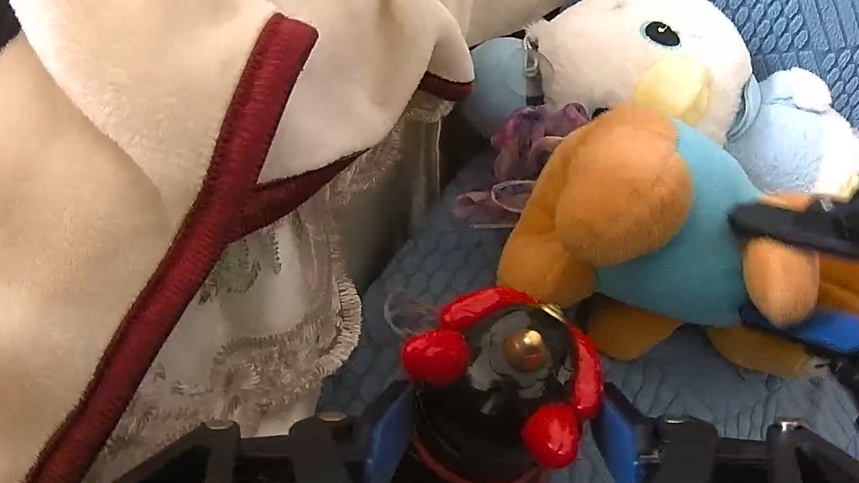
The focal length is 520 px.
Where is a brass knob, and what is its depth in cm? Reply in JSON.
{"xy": [525, 348], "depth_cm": 12.8}
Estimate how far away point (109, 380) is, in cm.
8.8
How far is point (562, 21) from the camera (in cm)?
26.9
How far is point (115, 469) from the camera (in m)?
0.096
